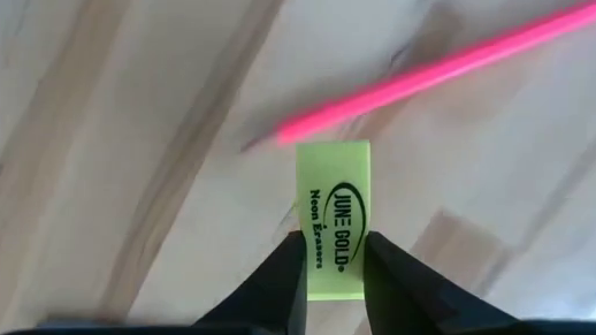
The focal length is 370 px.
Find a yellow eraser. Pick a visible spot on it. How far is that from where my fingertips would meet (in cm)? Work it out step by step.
Where the fingertips would meet: pixel (339, 248), depth ≈ 10.9 cm
Yellow eraser: pixel (333, 162), depth ≈ 9.6 cm
Ahead = object depth − fingertip depth = 9.6 − 10.9 = -1.3 cm
Right of the fingertips ≈ -0.3 cm
Down from the fingertips ≈ -2.4 cm
Distance = √(ahead² + right² + down²) = √((-1.3)² + (-0.3)² + (-2.4)²) = 2.7 cm
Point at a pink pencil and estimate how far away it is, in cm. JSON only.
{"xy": [343, 109], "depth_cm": 12.9}
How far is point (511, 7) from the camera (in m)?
0.124
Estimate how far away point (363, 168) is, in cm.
9.6
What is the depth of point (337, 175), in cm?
9.6
